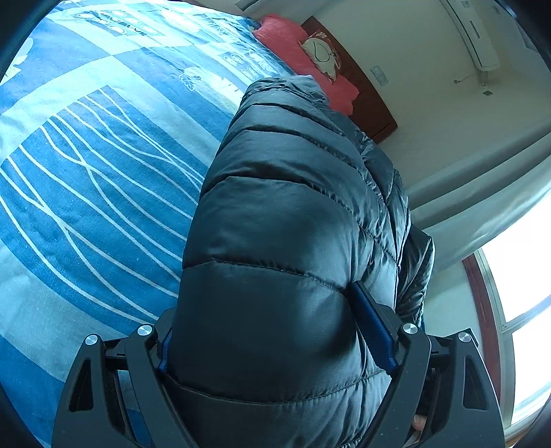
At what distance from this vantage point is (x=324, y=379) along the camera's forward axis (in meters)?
0.068

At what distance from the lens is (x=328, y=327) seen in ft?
0.260

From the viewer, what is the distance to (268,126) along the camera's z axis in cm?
11.0

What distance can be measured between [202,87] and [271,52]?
845 millimetres

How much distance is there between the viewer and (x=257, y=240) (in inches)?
3.05

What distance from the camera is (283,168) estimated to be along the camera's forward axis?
94mm

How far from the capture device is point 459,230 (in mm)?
609

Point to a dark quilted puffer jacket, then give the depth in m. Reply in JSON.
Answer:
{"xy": [282, 207], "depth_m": 0.086}

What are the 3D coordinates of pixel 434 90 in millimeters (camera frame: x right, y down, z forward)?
(1322, -1189, 1121)

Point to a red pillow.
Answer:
(292, 45)

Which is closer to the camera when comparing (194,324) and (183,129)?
(194,324)

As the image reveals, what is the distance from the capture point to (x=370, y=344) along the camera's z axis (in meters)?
0.080

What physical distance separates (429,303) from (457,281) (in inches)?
6.35

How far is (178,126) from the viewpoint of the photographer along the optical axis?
5.61 inches

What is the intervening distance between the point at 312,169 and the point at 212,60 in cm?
28.2

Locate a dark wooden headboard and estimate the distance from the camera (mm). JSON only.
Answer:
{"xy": [371, 103], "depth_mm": 1330}

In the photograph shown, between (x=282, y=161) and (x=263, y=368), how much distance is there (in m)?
0.087

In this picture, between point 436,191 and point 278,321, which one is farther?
point 436,191

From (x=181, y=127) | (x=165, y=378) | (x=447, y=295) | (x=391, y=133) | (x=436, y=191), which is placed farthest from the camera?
(x=391, y=133)

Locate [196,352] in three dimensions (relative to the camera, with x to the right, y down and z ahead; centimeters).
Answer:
(-2.8, 4.2, 6.0)
